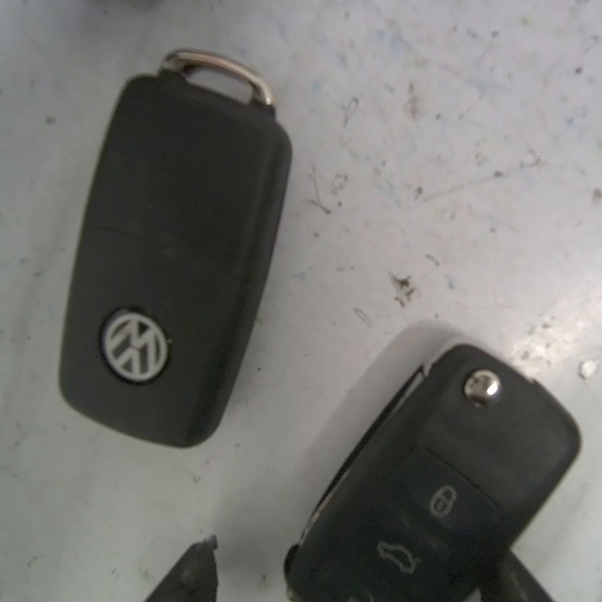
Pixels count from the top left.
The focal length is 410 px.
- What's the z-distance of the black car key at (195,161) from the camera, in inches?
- around 2.7in
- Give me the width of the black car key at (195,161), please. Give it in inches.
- around 1.3in
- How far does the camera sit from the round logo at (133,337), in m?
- around 0.074m
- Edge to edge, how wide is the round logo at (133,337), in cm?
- around 1.3cm
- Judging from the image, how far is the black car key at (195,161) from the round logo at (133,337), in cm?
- around 3.1cm
